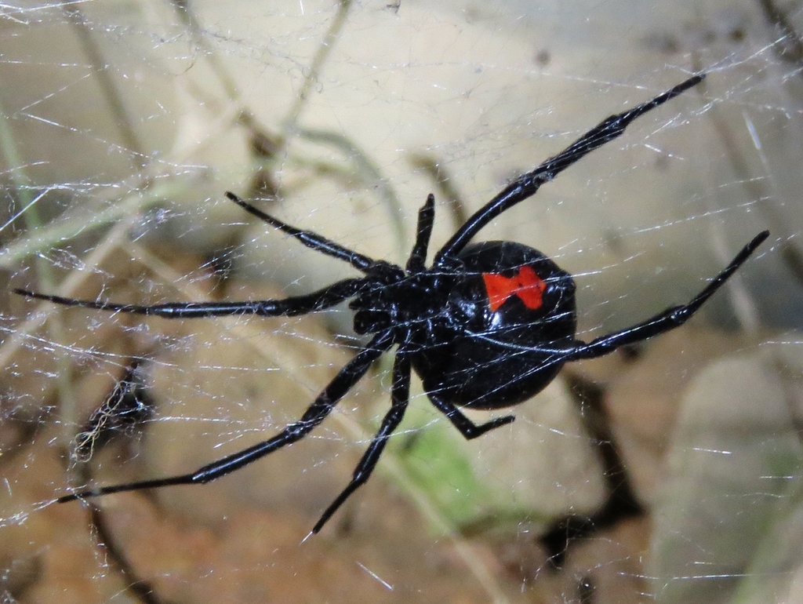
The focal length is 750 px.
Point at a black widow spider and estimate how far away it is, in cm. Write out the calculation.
Position in the image: (441, 322)
Edges: (59, 501), (762, 237)
Apparent size = √((762 − 59)² + (501 − 237)²) = 751 px
True size ≈ 3.8 cm
Distance from the camera = focal length × true size ÷ apparent size = 750 × 3.8 ÷ 751 = 3.8 cm
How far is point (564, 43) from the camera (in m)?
0.047
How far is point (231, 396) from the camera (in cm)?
4.1
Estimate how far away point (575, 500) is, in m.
0.044
